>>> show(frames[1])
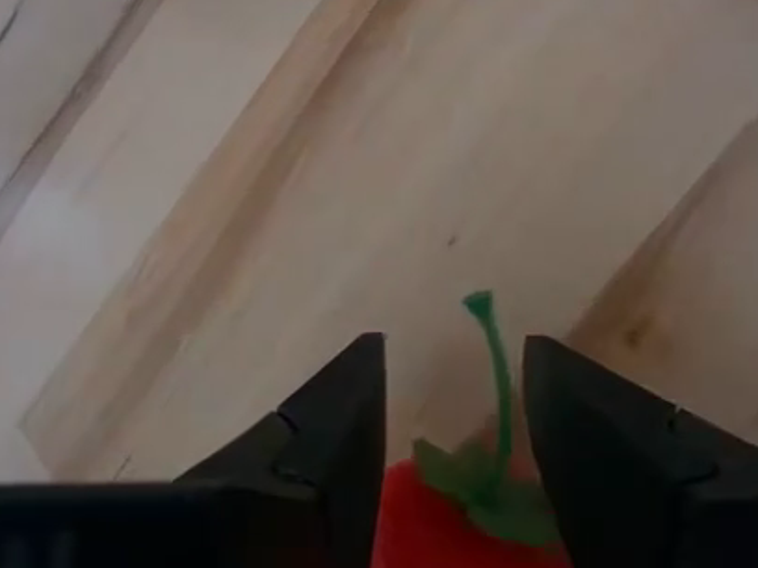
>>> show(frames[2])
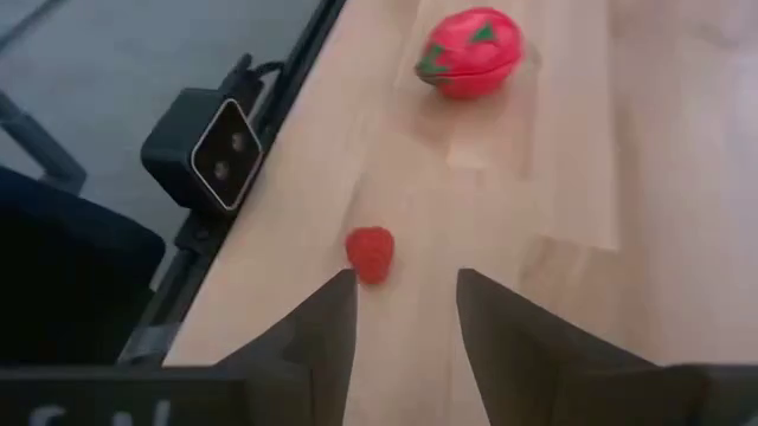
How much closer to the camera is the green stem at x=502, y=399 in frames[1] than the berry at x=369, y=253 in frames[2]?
54 millimetres.

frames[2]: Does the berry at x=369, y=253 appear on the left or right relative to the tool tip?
Left.

